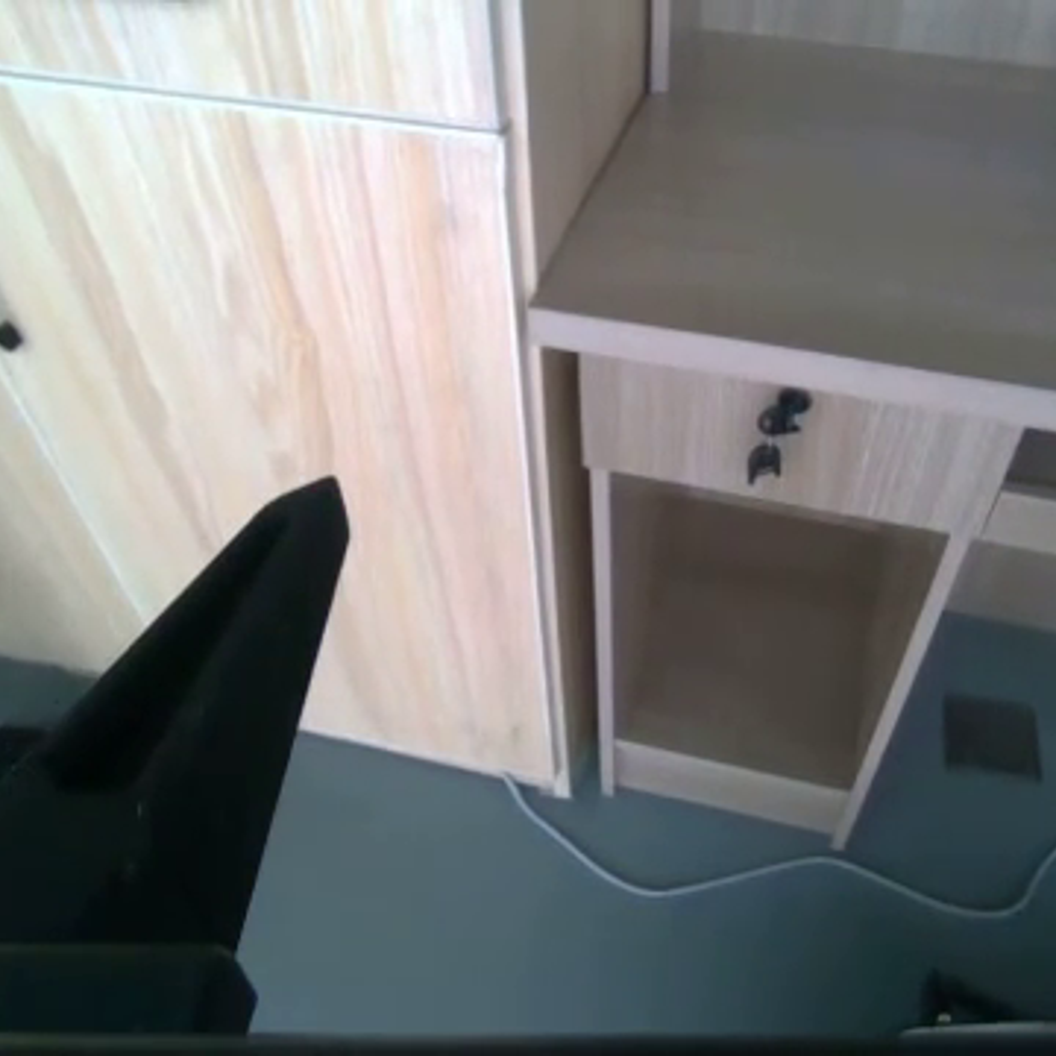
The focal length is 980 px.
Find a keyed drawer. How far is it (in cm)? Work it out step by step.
Location: (878, 464)
Edges: (585, 414), (979, 477)
Apparent size = sqrt((979 - 585)^2 + (477 - 414)^2) = 399 px
Physical size ≈ 25.9 cm
Depth = focal length * physical size / apparent size = 980 * 25.9 / 399 = 63.6 cm
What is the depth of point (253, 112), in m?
0.539
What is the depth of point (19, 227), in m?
0.636
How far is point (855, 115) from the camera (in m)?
0.750
